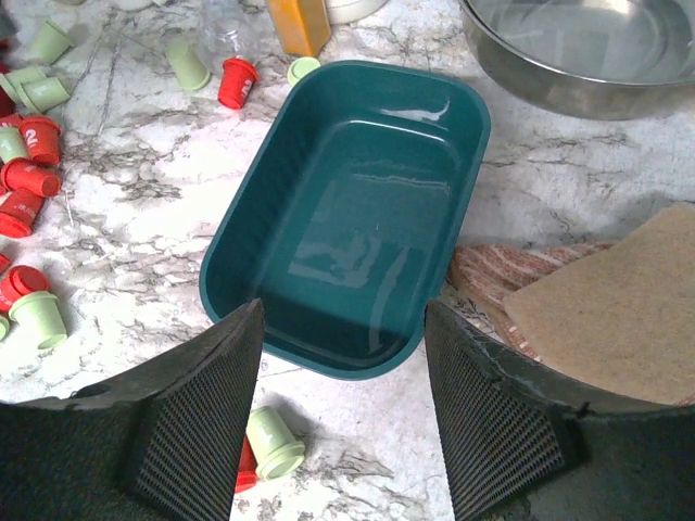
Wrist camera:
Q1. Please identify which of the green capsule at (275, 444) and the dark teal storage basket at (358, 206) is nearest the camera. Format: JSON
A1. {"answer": "green capsule"}

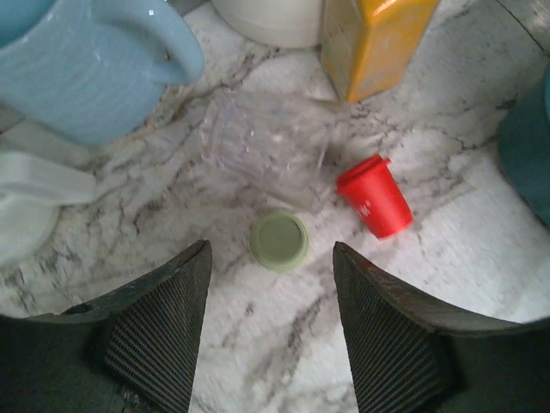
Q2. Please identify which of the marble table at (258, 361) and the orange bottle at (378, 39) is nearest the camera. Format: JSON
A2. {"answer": "orange bottle"}

